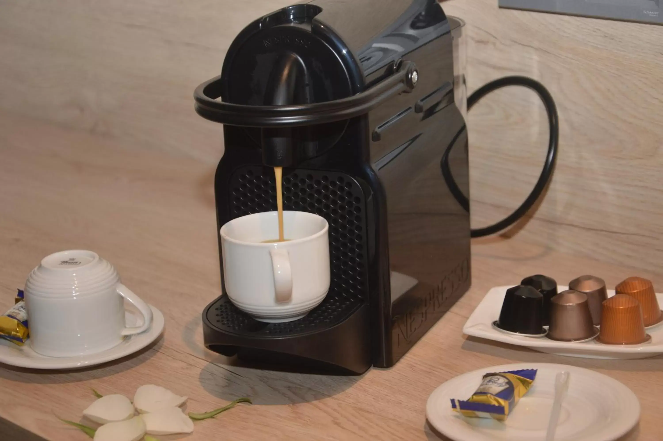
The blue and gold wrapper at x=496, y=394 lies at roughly 30.0 in from the camera.
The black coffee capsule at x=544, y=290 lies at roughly 34.1 in from the camera.
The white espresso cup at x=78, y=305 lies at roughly 32.7 in from the camera.
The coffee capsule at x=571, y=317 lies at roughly 32.9 in from the camera.
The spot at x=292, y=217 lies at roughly 32.3 in from the camera.
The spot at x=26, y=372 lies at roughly 33.4 in from the camera.
